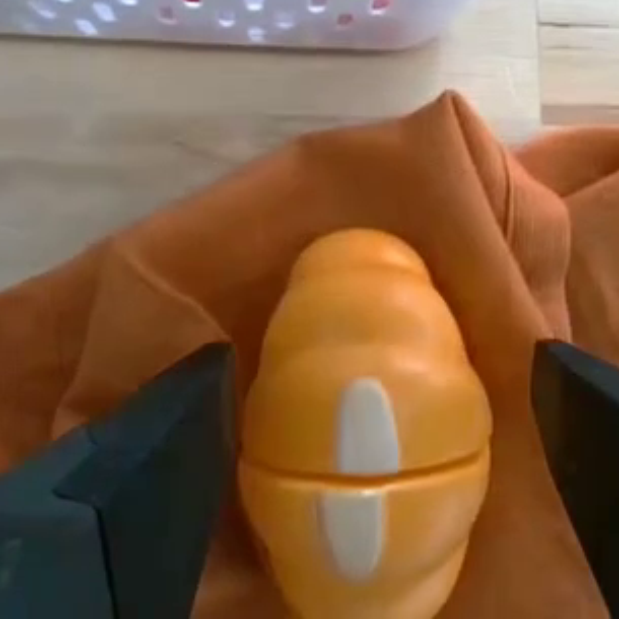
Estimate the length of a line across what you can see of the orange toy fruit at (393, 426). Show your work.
Actual size ≈ 3.9 cm
Endpoints: (245, 419), (490, 432)
Size in pixels = √((490 - 245)² + (432 - 419)²) = 245 px
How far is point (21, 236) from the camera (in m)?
0.136
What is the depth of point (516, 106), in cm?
14.9
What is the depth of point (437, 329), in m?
0.105
